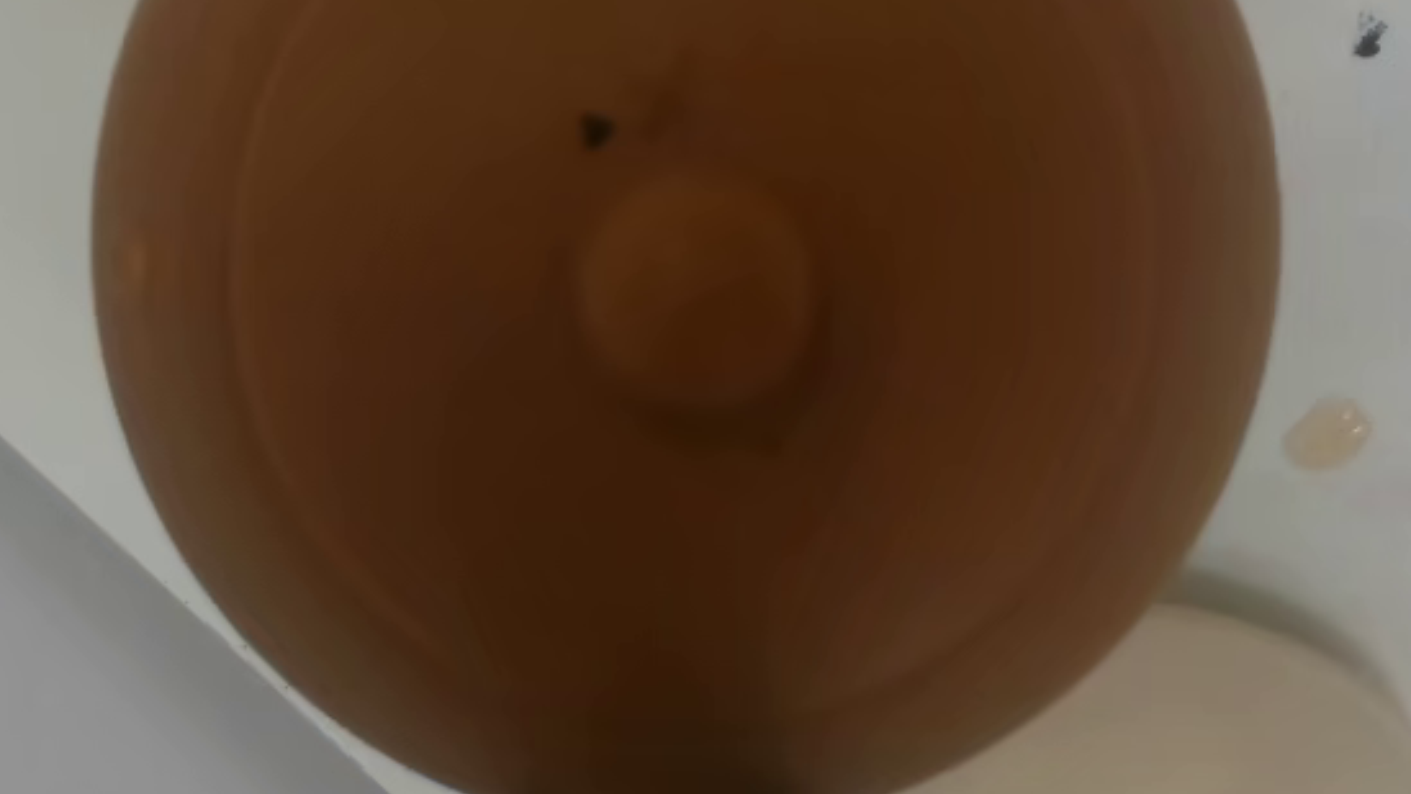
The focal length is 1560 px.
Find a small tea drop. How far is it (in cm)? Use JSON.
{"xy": [1335, 427], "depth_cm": 22.2}
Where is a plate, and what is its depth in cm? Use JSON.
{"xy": [1196, 777], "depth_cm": 27.0}
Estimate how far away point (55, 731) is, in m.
0.320
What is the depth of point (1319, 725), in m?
0.255
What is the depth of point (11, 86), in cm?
24.7
